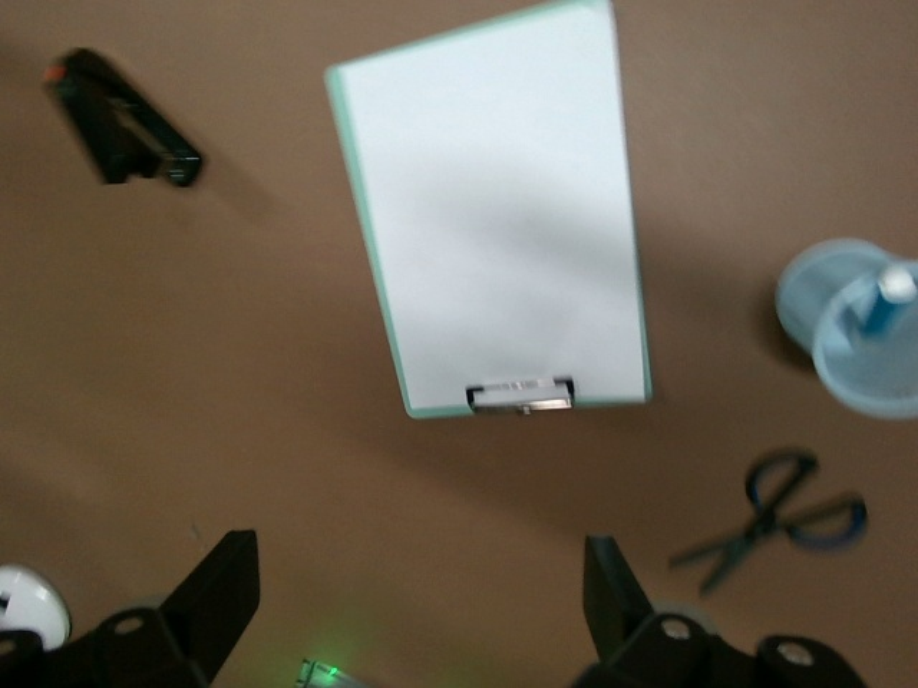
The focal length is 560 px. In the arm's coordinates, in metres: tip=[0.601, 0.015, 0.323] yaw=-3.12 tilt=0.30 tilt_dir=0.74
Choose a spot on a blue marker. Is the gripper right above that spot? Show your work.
Blue marker: at (897, 293)
Spot straight below the gripper: (532, 300)
Offset right in the image ≈ 0.204 m
Offset up in the image ≈ 0.042 m
Image right, in the arm's axes = (cos(yaw), sin(yaw)) = (cos(-3.12), sin(-3.12)) = (-1.000, -0.022)
Image up, in the arm's axes = (-sin(yaw), cos(yaw)) = (0.022, -1.000)
Move = offset right · image right + offset up · image up = 0.204 · (-1.000, -0.022) + 0.042 · (0.022, -1.000) = (-0.203, -0.046) m
Goal = tip + move = (0.601, 0.015) + (-0.203, -0.046) = (0.398, -0.031) m
Length of the move = √((-0.203)² + (-0.046)²) = 0.208 m
Lined up (within 0.02 m)? 0.208 ≥ 0.02, so no
